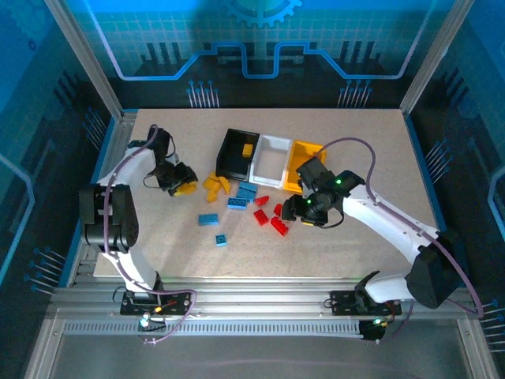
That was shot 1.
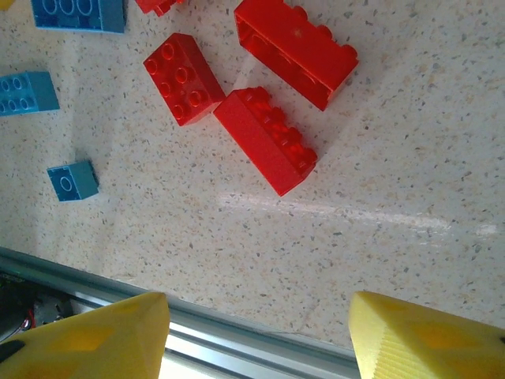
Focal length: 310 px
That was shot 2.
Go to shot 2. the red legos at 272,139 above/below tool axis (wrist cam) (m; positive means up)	+0.02
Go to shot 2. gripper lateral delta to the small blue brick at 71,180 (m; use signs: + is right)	-0.16
